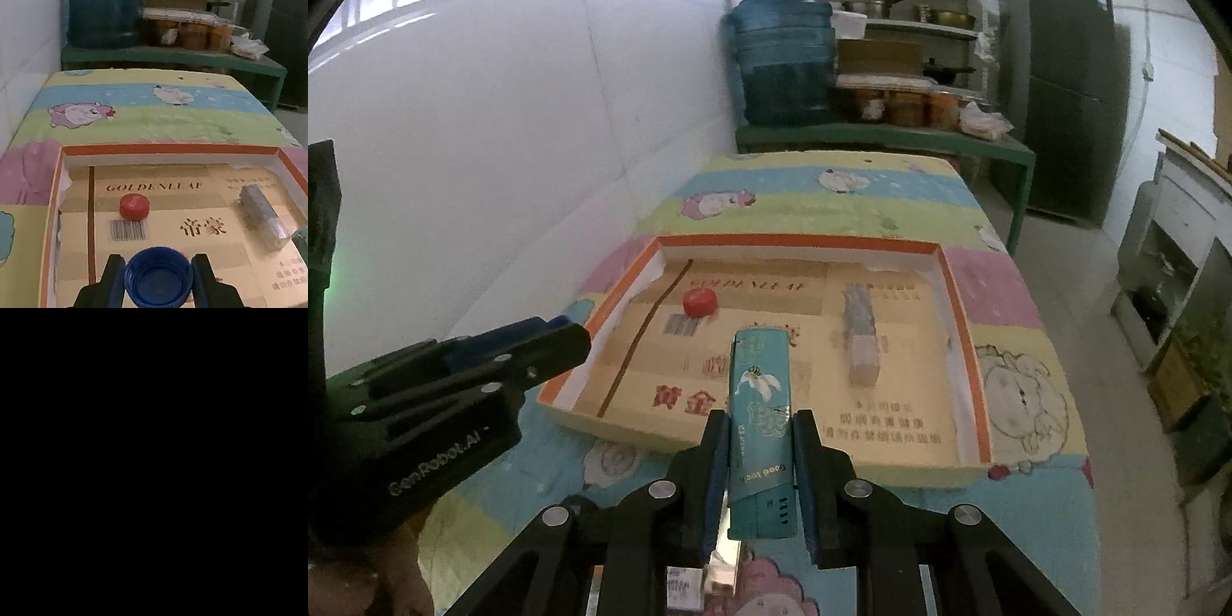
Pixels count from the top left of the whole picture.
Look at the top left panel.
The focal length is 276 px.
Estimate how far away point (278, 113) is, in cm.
193.1
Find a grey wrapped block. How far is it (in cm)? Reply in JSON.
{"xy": [262, 218], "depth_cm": 27.5}
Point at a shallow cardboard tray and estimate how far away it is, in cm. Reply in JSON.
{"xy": [171, 149], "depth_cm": 34.5}
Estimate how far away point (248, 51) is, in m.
0.879
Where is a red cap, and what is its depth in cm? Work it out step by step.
Pixel: (135, 206)
Edge pixels: (119, 207), (149, 207)
Size in the image = 149 - 119 = 30 px
Real size ≈ 3.0 cm
Distance from the camera = focal length × real size / size in the image = 276 × 3.0 / 30 = 27.6 cm
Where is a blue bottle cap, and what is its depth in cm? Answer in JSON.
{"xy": [159, 278], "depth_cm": 12.2}
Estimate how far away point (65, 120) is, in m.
0.432
